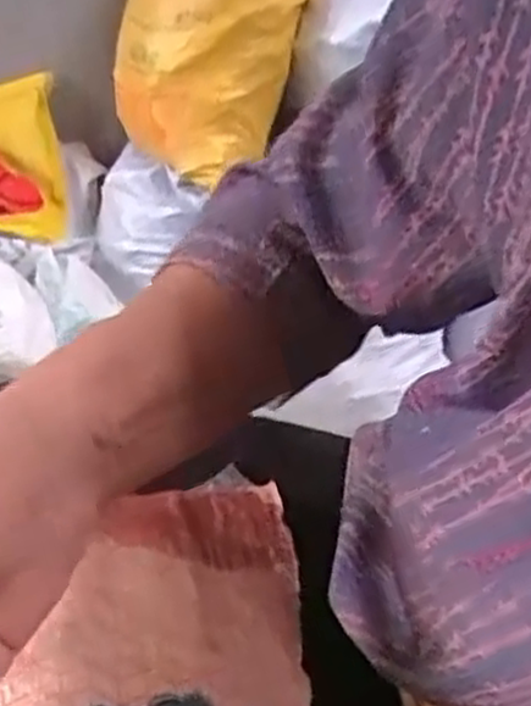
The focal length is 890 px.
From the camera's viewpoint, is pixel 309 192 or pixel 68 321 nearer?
pixel 309 192

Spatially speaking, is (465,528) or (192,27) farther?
(192,27)

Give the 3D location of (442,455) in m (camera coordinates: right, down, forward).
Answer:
(0.057, 0.034, 0.290)

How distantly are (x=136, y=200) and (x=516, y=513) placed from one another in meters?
1.495

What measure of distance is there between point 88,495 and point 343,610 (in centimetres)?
14.6

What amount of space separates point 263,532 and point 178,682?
11.3 centimetres

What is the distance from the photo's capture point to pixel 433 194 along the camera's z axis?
0.331 meters

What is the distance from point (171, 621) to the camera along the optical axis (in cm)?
35.0

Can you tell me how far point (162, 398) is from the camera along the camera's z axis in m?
0.323

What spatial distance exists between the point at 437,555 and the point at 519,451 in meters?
0.052

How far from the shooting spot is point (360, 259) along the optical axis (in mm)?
370

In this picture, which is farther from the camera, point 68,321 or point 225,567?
point 68,321

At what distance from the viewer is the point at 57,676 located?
0.302m

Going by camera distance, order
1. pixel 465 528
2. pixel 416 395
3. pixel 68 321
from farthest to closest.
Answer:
1. pixel 68 321
2. pixel 416 395
3. pixel 465 528

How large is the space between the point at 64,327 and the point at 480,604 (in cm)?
131.8

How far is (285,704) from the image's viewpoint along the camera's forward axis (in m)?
0.344

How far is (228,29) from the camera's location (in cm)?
161.9

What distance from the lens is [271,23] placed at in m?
1.625

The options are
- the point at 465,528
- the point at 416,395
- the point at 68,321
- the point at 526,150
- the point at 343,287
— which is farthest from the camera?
the point at 68,321

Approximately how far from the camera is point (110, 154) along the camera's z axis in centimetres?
236.0

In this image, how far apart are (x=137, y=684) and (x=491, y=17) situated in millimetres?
238

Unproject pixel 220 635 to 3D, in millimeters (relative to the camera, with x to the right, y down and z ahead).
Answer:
(-18, 116, 351)

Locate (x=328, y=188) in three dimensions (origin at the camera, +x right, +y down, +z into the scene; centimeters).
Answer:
(2.6, -6.7, 39.2)
